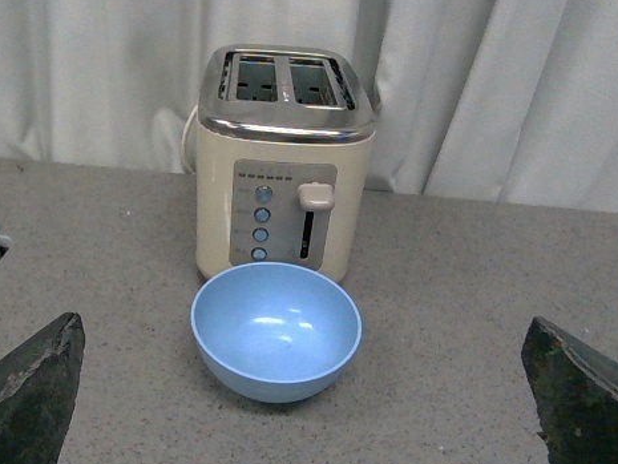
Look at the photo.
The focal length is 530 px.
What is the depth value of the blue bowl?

Roughly 47.7 cm

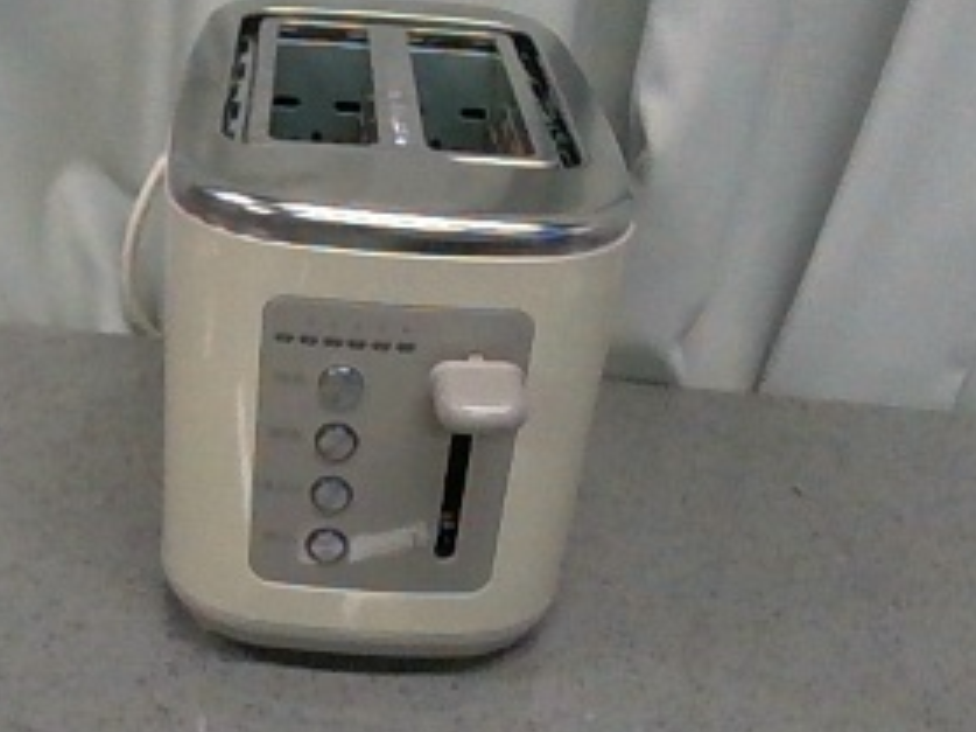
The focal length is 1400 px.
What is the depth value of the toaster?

Roughly 43.0 cm

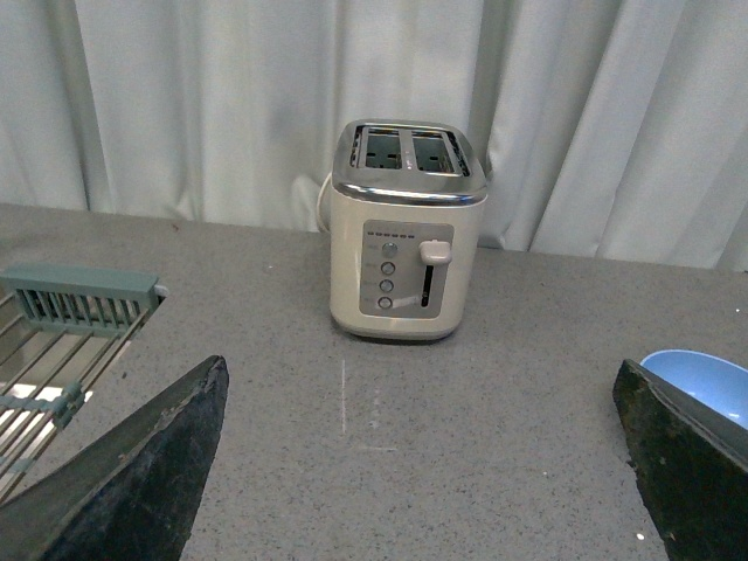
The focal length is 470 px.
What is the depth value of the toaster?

Roughly 44.2 cm

